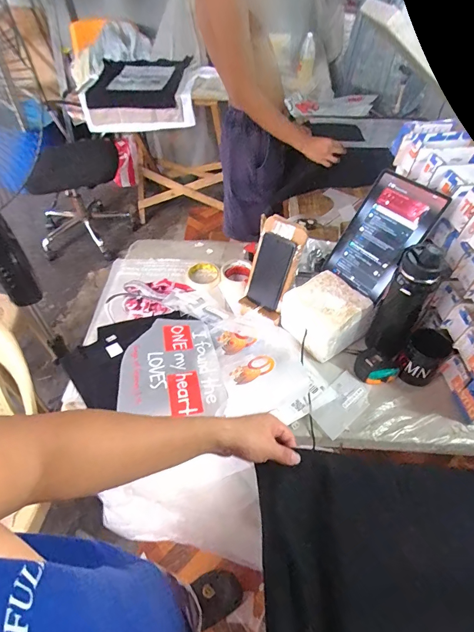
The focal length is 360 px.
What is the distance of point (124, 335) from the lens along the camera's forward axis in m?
0.86

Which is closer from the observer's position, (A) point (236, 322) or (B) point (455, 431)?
(B) point (455, 431)

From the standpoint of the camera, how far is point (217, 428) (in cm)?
47.2

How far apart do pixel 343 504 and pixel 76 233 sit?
102.45 inches

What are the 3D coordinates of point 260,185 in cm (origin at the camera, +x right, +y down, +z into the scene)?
(9.5, -52.1, 145.2)

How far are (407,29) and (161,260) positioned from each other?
40.00 inches

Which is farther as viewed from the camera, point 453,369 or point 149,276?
point 149,276

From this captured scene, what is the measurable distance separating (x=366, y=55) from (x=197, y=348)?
94.74 inches

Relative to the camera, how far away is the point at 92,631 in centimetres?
33.1

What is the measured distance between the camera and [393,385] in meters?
0.79

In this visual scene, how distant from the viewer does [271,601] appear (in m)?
0.44

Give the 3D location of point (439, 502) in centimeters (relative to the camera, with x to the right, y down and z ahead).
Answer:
(27.6, 25.4, 49.5)

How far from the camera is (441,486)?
50.0cm

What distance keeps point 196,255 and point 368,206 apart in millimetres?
518

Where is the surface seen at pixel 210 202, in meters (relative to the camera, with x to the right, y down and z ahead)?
(-0.205, -0.886, 2.840)

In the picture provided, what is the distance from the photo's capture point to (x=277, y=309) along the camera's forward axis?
0.86m

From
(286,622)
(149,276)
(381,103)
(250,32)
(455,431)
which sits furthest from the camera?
(381,103)

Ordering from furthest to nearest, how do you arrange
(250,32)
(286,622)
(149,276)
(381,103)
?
1. (381,103)
2. (250,32)
3. (149,276)
4. (286,622)

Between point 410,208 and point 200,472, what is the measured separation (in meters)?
0.74

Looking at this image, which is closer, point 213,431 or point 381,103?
point 213,431

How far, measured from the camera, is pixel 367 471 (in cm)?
51.4

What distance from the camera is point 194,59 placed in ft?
7.99

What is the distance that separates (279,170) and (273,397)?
99.9cm
